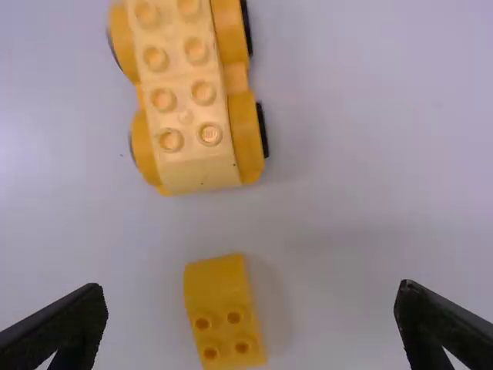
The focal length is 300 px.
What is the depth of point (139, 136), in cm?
13.1
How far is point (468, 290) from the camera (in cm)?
16.6
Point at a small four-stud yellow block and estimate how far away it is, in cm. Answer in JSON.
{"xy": [225, 309], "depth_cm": 14.8}
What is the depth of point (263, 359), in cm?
15.5
